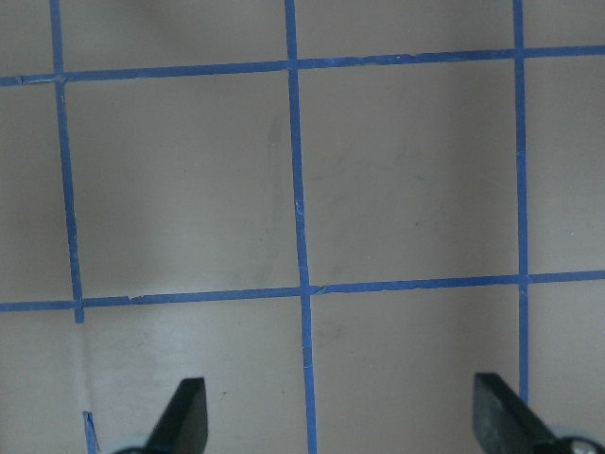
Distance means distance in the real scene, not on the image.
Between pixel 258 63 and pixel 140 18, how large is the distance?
12.9 cm

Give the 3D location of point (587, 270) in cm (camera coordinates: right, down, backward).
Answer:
(31.1, 4.8, -48.1)

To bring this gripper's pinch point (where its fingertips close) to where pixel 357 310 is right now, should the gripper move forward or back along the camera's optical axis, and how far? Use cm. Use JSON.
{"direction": "forward", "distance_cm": 32.2}

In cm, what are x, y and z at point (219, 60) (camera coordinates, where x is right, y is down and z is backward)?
(-8.8, -17.3, -45.5)

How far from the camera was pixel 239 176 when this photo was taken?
0.466m

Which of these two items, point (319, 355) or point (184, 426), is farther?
point (319, 355)

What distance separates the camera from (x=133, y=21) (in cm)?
45.0

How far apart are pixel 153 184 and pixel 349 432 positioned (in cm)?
34.8

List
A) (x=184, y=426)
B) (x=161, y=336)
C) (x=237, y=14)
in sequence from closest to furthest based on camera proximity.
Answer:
(x=184, y=426), (x=237, y=14), (x=161, y=336)

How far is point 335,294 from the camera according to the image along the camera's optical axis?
1.574 feet

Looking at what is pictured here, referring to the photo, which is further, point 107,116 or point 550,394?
point 550,394

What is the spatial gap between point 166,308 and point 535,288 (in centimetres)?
40.4

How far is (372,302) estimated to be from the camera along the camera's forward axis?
481mm

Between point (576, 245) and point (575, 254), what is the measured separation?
0.010 m

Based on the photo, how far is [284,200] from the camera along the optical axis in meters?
0.470

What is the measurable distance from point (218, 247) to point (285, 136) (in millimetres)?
138

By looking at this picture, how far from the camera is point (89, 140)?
46.1cm

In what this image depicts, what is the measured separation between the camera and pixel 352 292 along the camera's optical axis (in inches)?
18.89

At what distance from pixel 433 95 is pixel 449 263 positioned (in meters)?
0.180

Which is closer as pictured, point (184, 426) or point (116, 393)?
point (184, 426)

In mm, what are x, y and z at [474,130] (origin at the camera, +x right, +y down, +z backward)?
(179, -102, -465)

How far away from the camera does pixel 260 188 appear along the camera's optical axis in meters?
0.468

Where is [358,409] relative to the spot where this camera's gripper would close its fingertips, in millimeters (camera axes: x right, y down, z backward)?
(49, 146, -332)

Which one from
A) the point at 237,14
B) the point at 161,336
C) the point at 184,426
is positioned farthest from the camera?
the point at 161,336

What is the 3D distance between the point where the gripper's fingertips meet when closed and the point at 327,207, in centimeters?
32.1

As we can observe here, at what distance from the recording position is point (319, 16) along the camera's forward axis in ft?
1.483

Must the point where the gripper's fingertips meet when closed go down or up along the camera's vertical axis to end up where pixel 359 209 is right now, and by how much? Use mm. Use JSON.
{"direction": "up", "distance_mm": 76}
